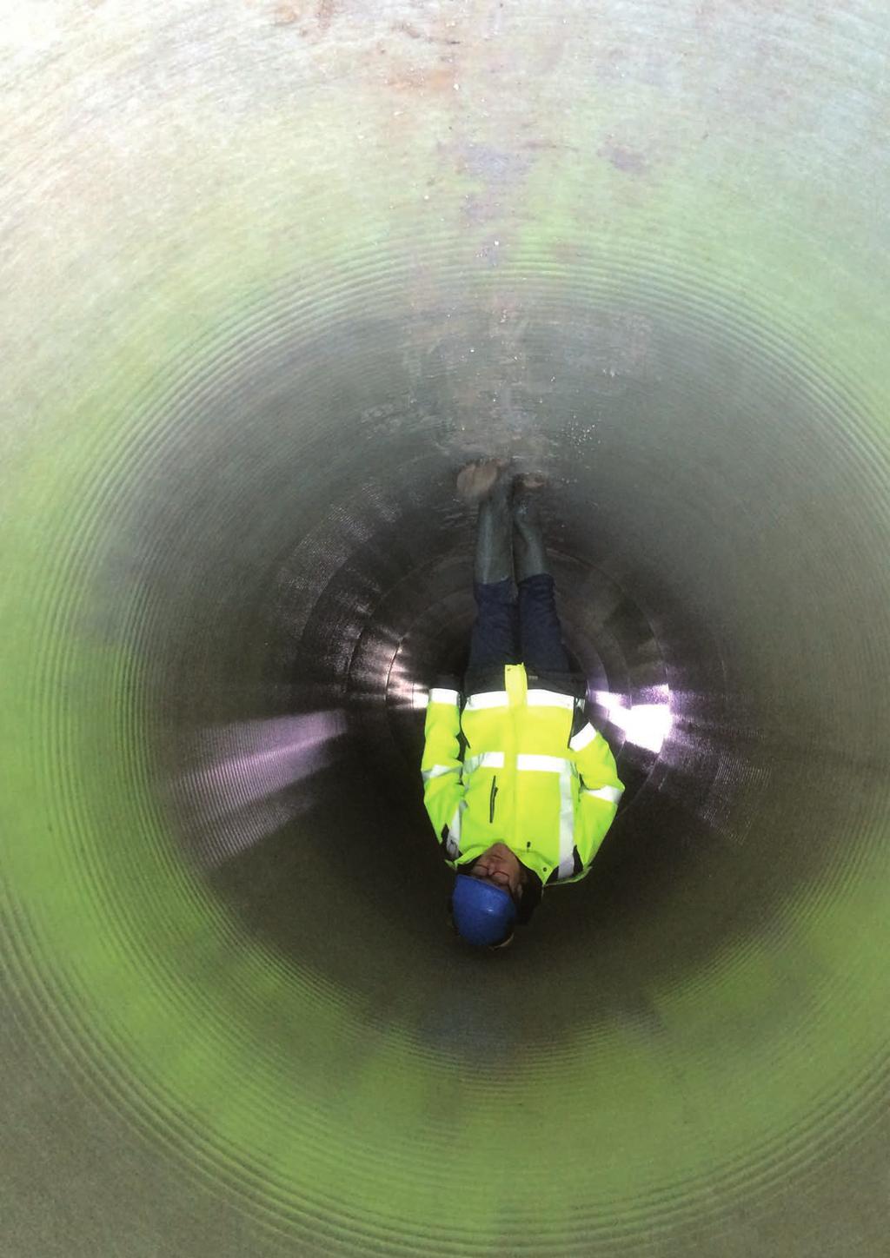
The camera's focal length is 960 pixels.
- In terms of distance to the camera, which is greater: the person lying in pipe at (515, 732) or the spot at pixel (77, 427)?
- the person lying in pipe at (515, 732)
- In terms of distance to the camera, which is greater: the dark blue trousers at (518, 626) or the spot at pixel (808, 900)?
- the dark blue trousers at (518, 626)
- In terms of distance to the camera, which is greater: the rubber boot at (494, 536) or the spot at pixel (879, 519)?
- the rubber boot at (494, 536)
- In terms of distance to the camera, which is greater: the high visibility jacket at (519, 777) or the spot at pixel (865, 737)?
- the high visibility jacket at (519, 777)
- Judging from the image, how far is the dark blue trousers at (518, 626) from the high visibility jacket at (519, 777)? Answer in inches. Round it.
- 25 in
